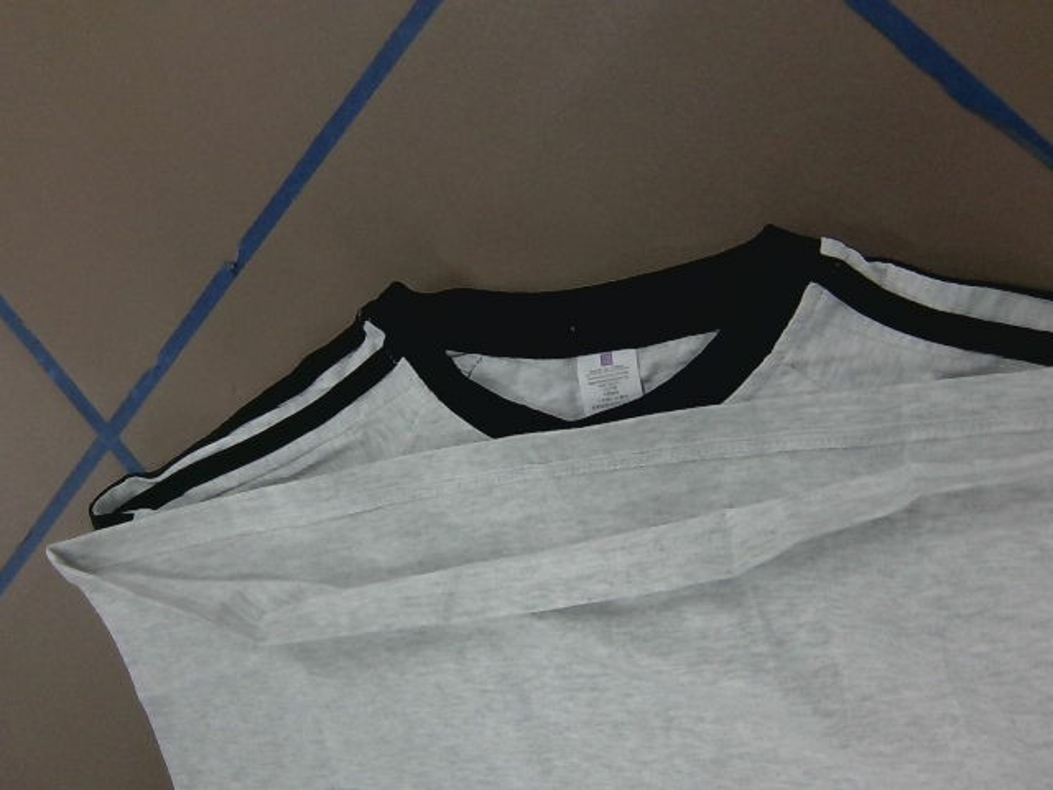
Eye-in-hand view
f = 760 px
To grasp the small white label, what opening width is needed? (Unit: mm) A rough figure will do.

26

